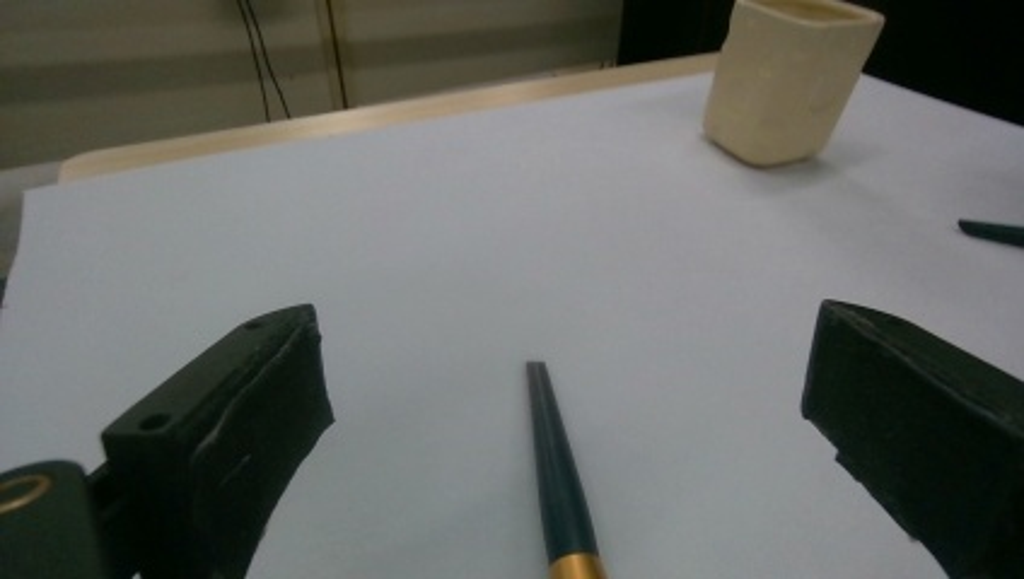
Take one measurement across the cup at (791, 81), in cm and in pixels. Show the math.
True size: about 9.5 cm
Endpoints: (720, 60), (845, 97)
Size in pixels = sqrt((845 - 720)^2 + (97 - 60)^2) = 130 px
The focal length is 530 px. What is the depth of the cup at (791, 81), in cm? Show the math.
Distance = focal length * true size / size in pixels = 530 * 9.5 / 130 = 38.7 cm
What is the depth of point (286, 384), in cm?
7.9
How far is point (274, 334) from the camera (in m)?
0.081
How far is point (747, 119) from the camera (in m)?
0.398
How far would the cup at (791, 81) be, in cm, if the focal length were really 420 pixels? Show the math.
Distance = focal length * true size / size in pixels = 420 * 9.5 / 130 = 30.7 cm
